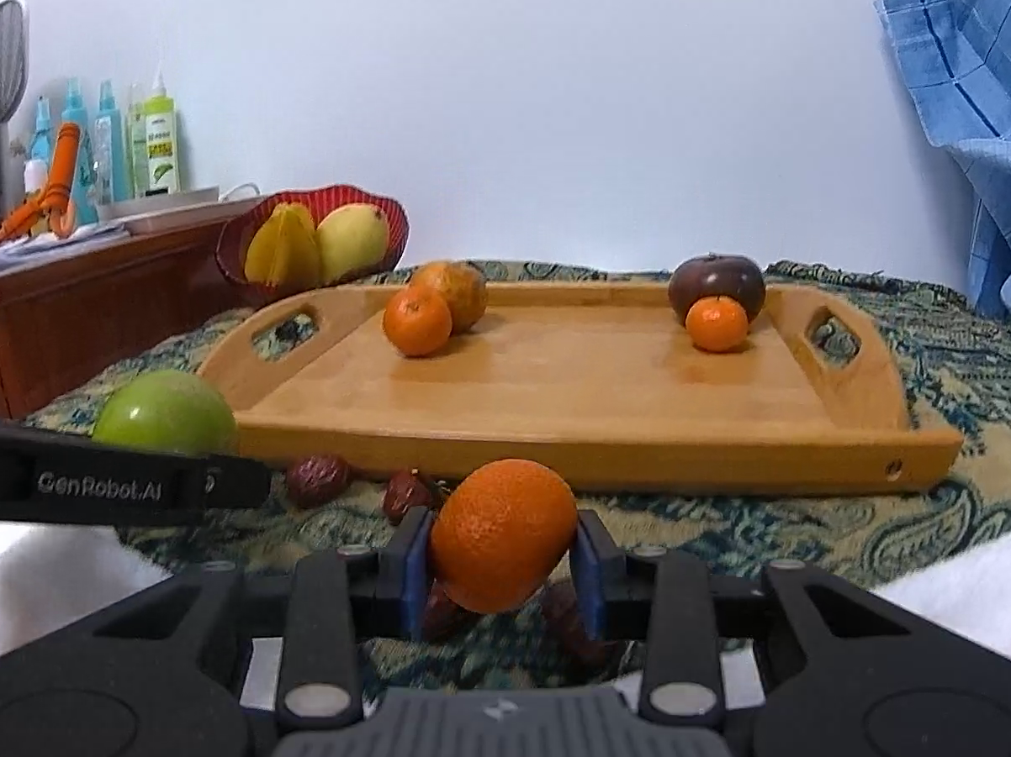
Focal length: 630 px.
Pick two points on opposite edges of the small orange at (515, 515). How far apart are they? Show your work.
Real span ~ 3.4 cm
Opposite edges: (450, 597), (551, 470)
Span in pixels = sqrt((551 - 450)**2 + (597 - 470)**2) = 162 px
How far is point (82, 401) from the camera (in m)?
0.404
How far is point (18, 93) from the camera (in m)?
0.740
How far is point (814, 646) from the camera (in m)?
0.064
